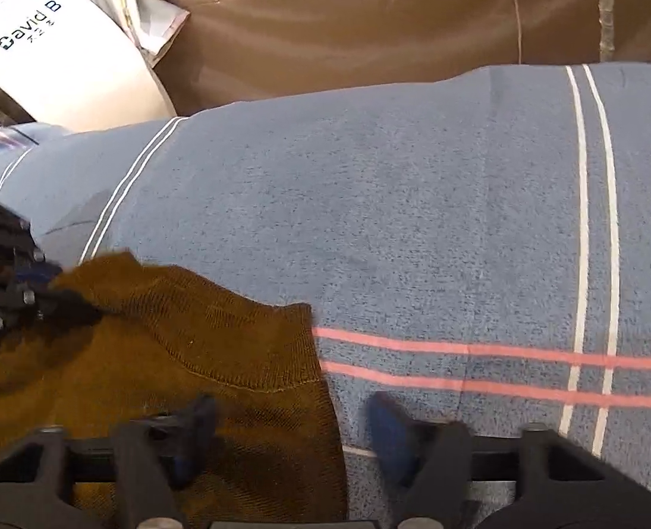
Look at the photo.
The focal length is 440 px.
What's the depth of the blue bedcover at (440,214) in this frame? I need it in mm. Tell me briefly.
The depth is 183 mm.
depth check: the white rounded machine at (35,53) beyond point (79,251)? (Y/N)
Y.
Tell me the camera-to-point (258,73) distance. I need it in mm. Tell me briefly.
Estimated at 935 mm.
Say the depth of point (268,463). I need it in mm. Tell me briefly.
Depth: 128 mm.
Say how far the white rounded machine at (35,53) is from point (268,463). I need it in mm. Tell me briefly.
The distance is about 892 mm.
